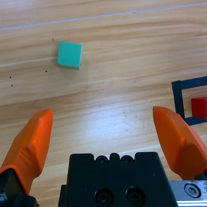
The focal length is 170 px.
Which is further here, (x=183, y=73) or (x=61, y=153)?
(x=183, y=73)

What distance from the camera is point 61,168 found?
34.7 cm

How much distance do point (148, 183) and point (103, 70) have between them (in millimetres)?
297

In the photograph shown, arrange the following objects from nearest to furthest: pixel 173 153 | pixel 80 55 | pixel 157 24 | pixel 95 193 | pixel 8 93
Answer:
pixel 95 193, pixel 173 153, pixel 80 55, pixel 8 93, pixel 157 24

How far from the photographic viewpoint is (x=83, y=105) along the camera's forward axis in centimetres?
34.6

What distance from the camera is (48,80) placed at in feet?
1.086

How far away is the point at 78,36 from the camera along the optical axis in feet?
1.099

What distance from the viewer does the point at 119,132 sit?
14.25 inches

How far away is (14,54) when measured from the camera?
317mm

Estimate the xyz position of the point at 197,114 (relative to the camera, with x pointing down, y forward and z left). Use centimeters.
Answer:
(2.4, 36.9, -19.8)

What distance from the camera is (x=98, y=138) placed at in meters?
0.355

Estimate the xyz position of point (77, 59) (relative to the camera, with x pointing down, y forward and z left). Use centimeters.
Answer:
(-7.8, 29.7, 4.6)

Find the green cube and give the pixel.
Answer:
(70, 54)

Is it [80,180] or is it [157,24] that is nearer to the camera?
[80,180]

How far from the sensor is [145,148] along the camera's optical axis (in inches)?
14.72

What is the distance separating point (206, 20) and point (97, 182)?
0.435 meters

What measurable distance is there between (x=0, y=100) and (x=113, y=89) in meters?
0.226

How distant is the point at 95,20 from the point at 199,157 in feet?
1.058
